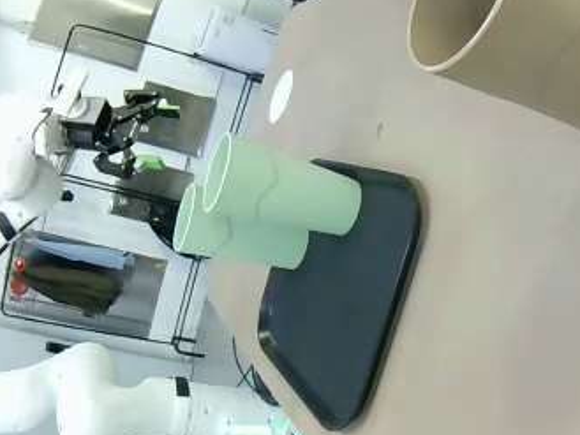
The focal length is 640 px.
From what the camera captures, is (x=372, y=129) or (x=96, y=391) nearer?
(x=372, y=129)

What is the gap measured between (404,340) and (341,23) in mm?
545

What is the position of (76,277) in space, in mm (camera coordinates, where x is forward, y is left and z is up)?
(4176, 1450, -379)

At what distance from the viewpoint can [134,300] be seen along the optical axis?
4440mm

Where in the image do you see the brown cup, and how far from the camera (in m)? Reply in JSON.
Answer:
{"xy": [543, 27], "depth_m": 0.269}

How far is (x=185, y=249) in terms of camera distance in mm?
758

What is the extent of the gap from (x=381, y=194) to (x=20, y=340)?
413.1 centimetres

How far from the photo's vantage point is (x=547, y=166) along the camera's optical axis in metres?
0.432

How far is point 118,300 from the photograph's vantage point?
4.410m

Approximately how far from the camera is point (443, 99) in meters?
0.592

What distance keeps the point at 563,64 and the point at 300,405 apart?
0.535m

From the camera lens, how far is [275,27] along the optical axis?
4499mm

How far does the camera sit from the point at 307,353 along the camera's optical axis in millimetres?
725

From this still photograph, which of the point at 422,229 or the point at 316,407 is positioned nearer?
the point at 422,229

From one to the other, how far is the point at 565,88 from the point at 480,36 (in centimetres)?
6.3

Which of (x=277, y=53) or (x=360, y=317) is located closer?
(x=360, y=317)

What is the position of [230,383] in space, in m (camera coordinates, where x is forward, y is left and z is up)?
(3.686, 0.364, -0.969)

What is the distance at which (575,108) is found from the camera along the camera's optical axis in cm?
30.9
